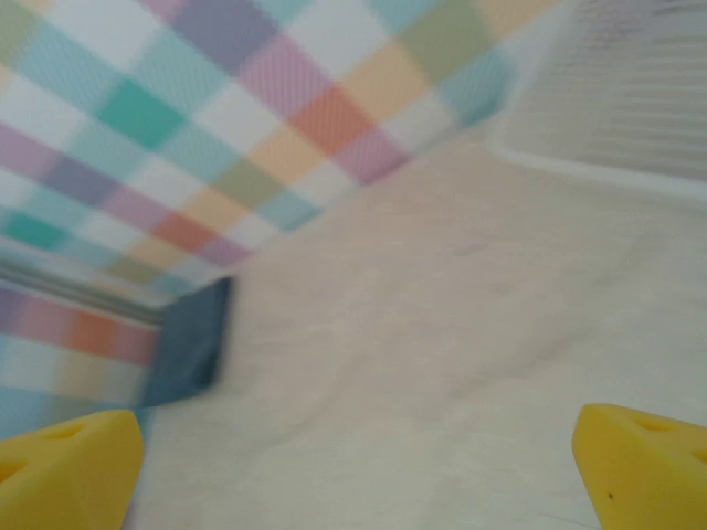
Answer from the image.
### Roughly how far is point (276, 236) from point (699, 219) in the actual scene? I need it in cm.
60.0 centimetres

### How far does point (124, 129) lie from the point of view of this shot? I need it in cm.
57.1 centimetres

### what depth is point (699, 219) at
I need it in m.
0.372 metres

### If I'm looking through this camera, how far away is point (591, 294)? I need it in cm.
40.6 centimetres

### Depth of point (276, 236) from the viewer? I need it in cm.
78.6 centimetres

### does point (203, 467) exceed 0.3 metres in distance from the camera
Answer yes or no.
yes

